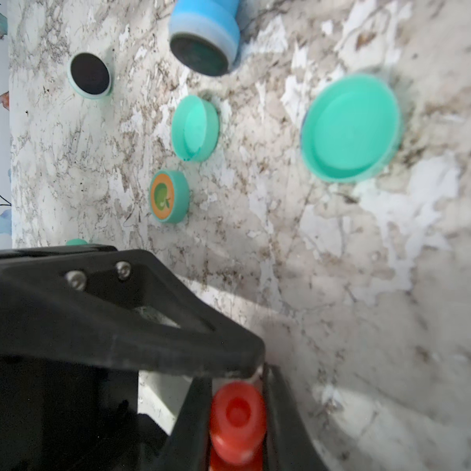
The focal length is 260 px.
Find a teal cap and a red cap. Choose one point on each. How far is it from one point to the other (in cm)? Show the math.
Teal cap: at (352, 128), depth ≈ 7.4 cm
Red cap: at (237, 414), depth ≈ 7.4 cm
Offset across the image ≈ 8.2 cm
Depth offset = 7.4 - 7.4 = 0.0 cm
Distance = sqrt(offset across the image^2 + depth offset^2) = sqrt(8.2^2 + 0.0^2) = 8.2 cm
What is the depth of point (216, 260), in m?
0.120
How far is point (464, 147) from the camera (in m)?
0.061
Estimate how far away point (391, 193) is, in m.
0.072
